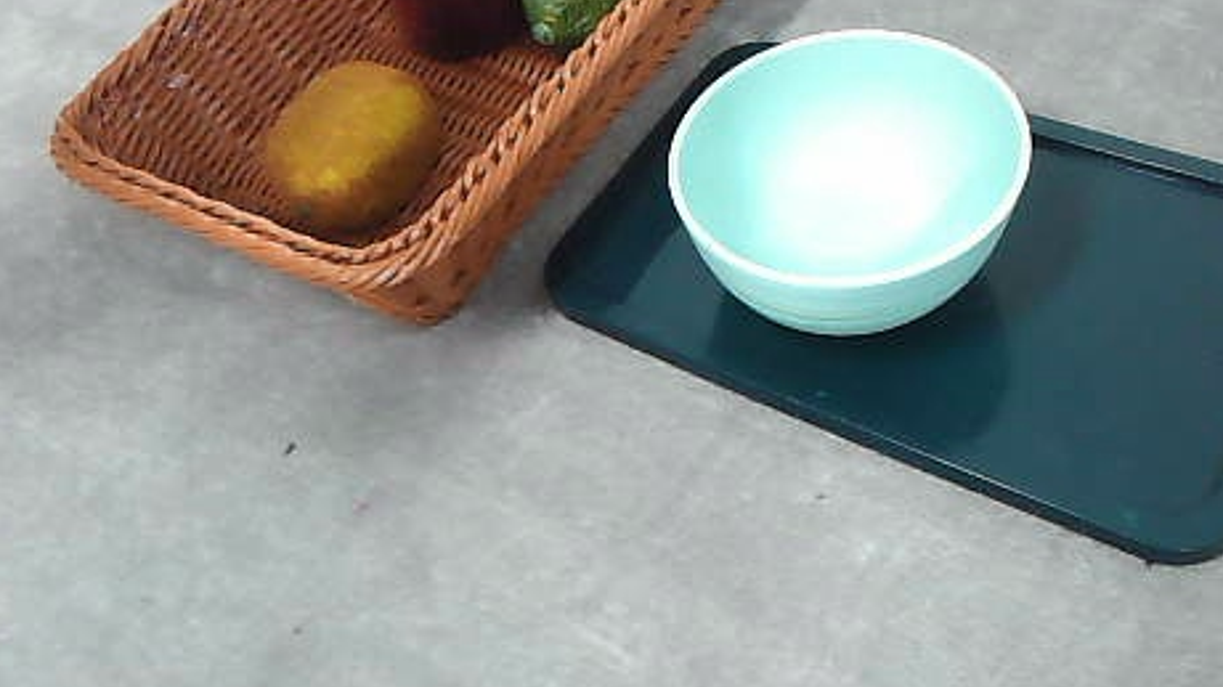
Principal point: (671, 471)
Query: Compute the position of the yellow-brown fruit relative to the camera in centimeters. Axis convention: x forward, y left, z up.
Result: [45.0, 12.0, 12.3]
